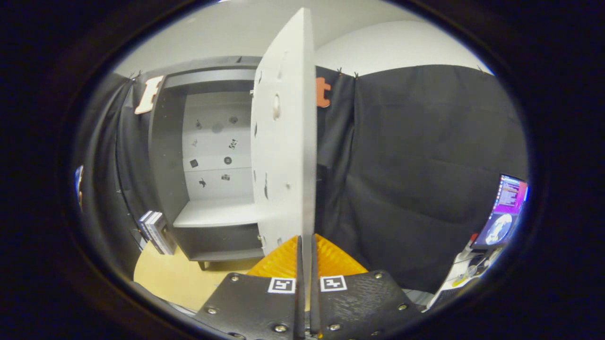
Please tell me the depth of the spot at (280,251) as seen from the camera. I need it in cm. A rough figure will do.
I'd say 10 cm.
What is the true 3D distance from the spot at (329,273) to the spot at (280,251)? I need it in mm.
It's about 43 mm.
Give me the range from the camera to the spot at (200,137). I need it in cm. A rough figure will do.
Close to 59 cm.
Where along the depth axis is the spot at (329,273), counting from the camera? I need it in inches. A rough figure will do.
3 in or so.
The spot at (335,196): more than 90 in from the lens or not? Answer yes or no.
No
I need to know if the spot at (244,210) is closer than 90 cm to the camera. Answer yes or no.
Yes
